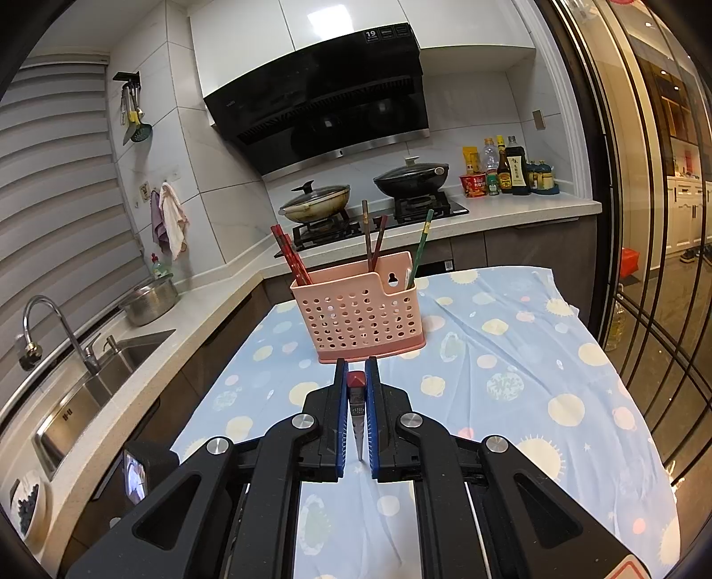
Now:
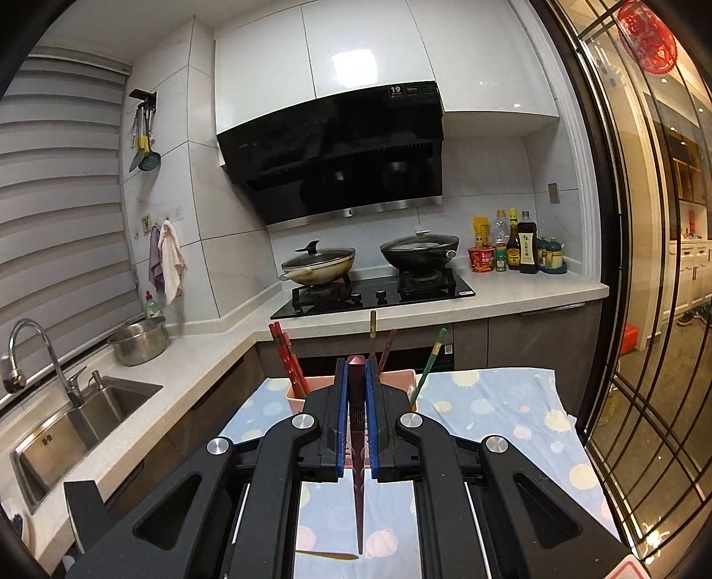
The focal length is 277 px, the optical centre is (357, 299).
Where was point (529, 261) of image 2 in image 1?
[520, 183]
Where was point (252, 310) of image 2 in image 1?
[256, 255]
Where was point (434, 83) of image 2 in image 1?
[407, 24]
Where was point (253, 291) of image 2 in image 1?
[255, 238]
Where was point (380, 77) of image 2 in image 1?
[355, 25]
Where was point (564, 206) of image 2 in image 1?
[550, 131]
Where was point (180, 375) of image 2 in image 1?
[190, 318]
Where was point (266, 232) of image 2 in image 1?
[262, 182]
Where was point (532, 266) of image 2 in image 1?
[524, 188]
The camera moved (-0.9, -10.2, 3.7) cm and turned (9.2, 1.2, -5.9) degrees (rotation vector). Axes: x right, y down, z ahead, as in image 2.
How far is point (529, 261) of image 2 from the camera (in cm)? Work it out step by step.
Same point in image 1: (520, 183)
Lens distortion: too large to triangulate
Depth ≈ 100.6 cm
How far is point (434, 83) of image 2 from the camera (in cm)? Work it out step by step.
Same point in image 1: (407, 24)
Lens distortion: too large to triangulate
Depth ≈ 73.8 cm
